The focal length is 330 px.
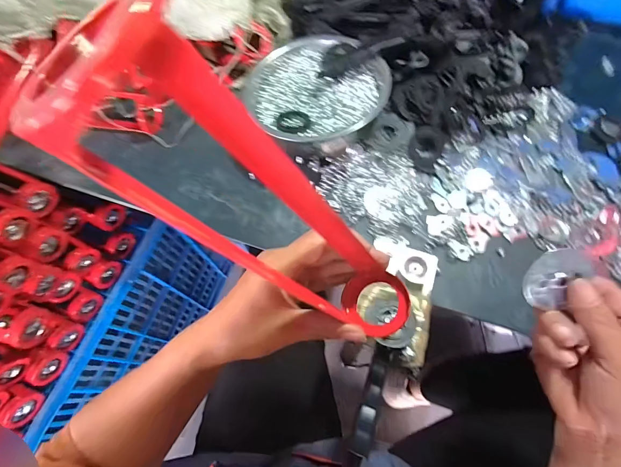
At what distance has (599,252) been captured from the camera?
373 millimetres

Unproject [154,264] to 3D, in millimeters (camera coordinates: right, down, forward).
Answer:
(-314, 62, 655)

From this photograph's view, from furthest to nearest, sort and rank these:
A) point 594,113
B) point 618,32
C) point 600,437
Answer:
point 618,32 > point 594,113 > point 600,437

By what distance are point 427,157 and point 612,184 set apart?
0.749ft

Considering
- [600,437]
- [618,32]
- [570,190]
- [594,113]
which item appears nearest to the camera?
[600,437]

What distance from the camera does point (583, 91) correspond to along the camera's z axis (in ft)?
1.66

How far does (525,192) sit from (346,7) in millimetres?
349

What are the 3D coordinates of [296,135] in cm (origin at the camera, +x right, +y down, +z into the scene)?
(-1.8, -12.6, 42.0)

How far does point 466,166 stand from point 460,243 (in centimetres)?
11.1

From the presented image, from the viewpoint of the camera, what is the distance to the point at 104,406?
0.922 ft

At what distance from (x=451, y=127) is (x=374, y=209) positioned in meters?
0.16

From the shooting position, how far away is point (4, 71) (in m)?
0.47

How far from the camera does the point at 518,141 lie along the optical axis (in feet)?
1.45

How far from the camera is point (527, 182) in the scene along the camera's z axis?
417 mm

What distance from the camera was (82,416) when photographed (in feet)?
0.94

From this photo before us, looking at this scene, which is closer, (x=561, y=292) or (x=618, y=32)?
(x=561, y=292)

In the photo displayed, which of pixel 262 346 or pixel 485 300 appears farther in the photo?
pixel 485 300

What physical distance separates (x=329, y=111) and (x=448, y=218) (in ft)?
0.69

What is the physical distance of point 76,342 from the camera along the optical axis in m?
0.55

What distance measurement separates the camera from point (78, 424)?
283mm

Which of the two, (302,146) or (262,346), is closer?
(262,346)

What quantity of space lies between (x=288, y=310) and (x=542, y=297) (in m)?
0.18

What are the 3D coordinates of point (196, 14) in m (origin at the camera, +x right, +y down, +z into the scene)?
(-0.161, -0.310, 0.461)
